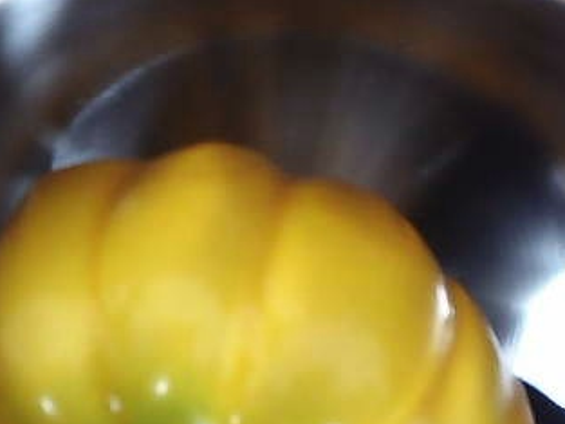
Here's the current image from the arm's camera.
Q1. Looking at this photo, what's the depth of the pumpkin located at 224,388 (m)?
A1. Approximately 0.074 metres.

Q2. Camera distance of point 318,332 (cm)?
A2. Approximately 7.7 centimetres.

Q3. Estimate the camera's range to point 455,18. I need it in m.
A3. Approximately 0.114 metres.

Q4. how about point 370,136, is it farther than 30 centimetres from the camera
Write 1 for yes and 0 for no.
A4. 0

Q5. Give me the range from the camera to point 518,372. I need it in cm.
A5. Approximately 14.7 centimetres.

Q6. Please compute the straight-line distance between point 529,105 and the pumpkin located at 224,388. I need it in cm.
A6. Approximately 7.3 centimetres.

